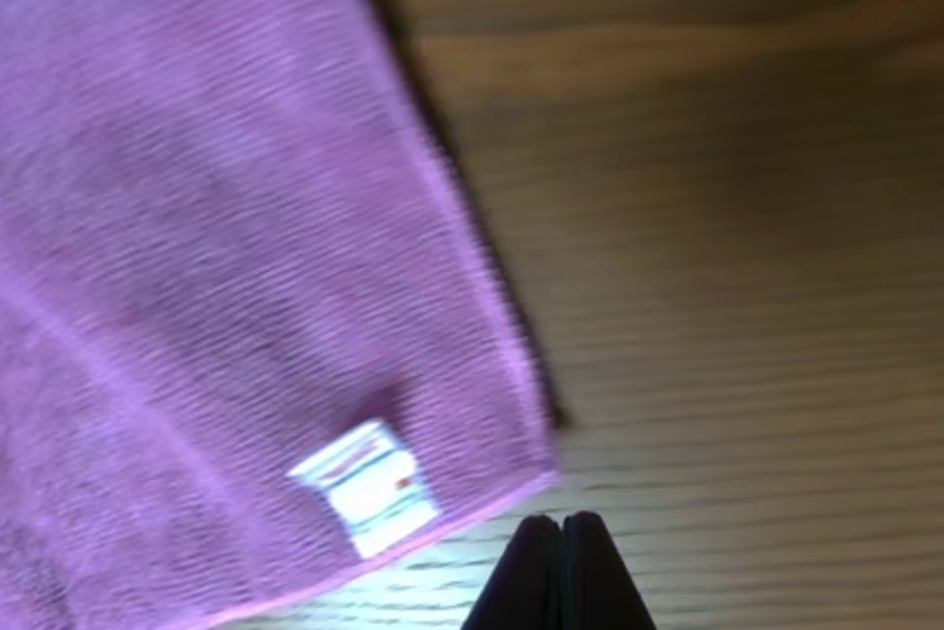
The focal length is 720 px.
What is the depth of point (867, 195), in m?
0.161
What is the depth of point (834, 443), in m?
0.167
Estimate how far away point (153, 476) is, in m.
0.178
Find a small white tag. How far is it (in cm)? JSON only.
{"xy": [359, 469], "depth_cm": 16.9}
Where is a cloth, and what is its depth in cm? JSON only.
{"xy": [177, 281], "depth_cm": 16.6}
